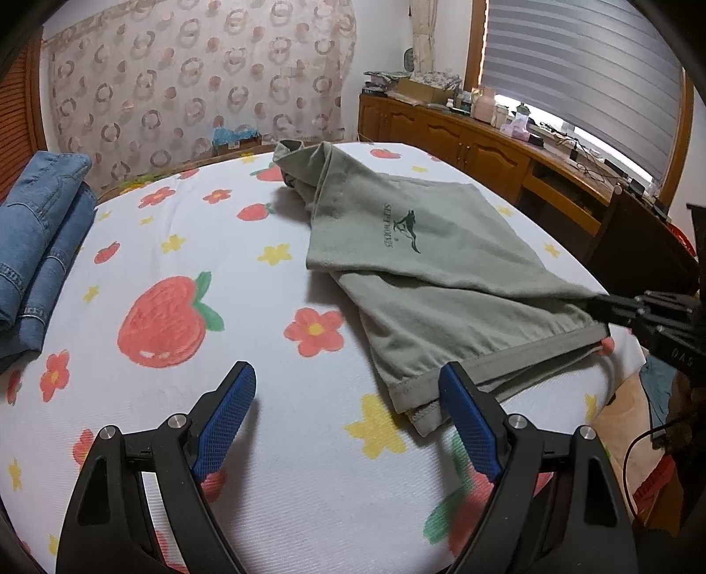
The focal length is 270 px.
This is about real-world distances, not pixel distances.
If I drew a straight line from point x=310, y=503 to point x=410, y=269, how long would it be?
~14.2 cm

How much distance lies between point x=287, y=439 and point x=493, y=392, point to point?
Close to 11.2 cm.

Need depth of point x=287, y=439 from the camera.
Point x=287, y=439 sits about 11.4 cm away.

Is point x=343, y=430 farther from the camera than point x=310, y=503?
Yes.

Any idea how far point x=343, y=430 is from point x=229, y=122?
About 203.7 cm apart.

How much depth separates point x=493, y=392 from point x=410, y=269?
Something like 3.8 cm.

